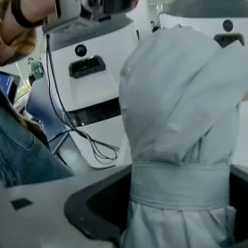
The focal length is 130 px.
Query: The strap located at (182,184) vs the point at (99,119): is the first one nearer the camera?
Result: yes
Query: How far apart are the strap located at (182,184) and the point at (99,119) in real space, point to point? No need to be exact.
Result: 68 cm
Query: Say which is more distant from the camera: the point at (106,132) or the point at (219,78).
Result: the point at (106,132)
Query: Guess how far the point at (202,186) is from the lens. No need to be exact.
Result: 7 cm
Query: Report the depth value at the point at (206,207). No need to be exact.
Result: 7 cm
Query: Compute the depth of the point at (200,82) in camera coordinates. No need to be exact.
Result: 7 cm
Query: Would you say the point at (209,136) lies more than 10 cm from where the camera is?
Result: no
